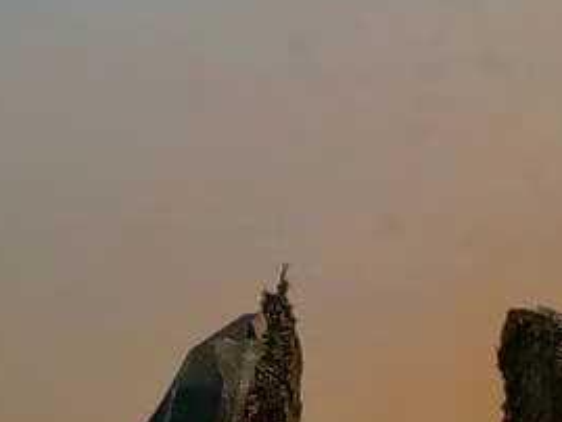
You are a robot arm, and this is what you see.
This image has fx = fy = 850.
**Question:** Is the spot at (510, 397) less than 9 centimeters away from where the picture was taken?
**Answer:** Nope

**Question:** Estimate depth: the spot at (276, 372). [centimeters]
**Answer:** Around 9.4 centimeters

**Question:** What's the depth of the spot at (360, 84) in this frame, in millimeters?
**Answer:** Around 255 millimeters

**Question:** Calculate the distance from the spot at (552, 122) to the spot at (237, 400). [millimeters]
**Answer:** Around 201 millimeters

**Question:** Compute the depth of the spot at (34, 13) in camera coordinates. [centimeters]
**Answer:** Around 24.8 centimeters

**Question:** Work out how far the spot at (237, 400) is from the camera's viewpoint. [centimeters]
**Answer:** Around 8.5 centimeters

